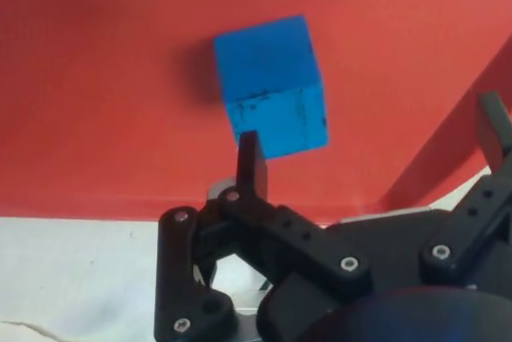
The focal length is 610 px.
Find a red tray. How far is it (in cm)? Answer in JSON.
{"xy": [91, 115], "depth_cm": 35.1}
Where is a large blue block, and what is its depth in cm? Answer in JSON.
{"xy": [268, 67], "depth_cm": 29.5}
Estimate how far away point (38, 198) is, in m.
0.399
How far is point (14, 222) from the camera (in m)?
0.427
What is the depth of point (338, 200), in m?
0.469
